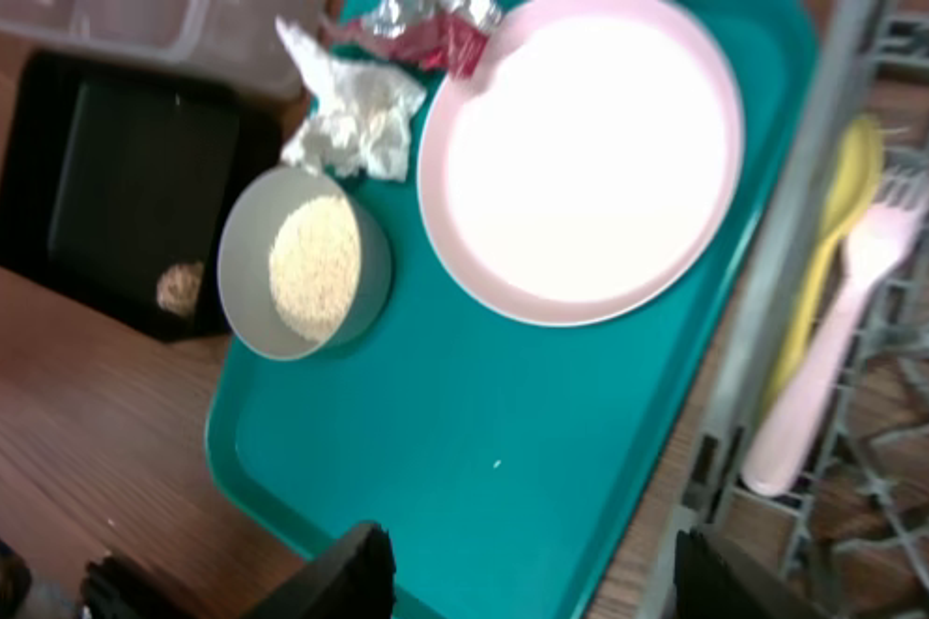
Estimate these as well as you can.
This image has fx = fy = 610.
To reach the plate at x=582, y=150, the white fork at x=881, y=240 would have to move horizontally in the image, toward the left.
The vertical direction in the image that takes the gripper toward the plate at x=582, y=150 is up.
